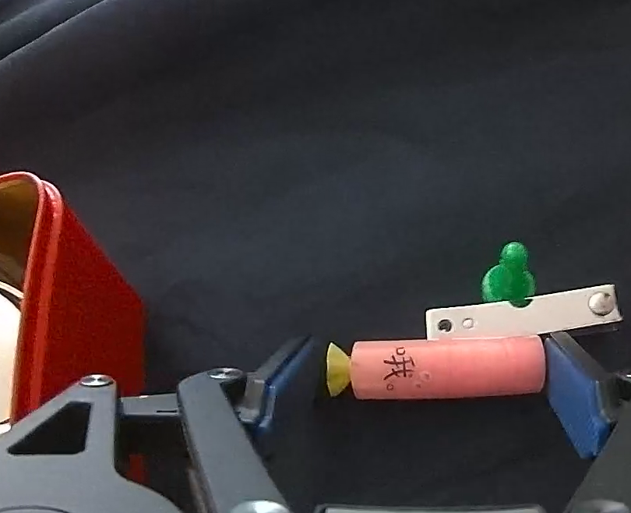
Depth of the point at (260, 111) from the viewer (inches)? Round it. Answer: The camera is 9 inches from the point at (260, 111).
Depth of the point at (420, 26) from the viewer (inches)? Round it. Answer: The camera is 9 inches from the point at (420, 26).
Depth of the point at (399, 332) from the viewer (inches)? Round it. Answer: The camera is 7 inches from the point at (399, 332).
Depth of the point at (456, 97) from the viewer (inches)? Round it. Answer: The camera is 9 inches from the point at (456, 97).
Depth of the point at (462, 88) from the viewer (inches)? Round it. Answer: The camera is 9 inches from the point at (462, 88).
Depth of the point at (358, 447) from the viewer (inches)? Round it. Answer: The camera is 6 inches from the point at (358, 447).
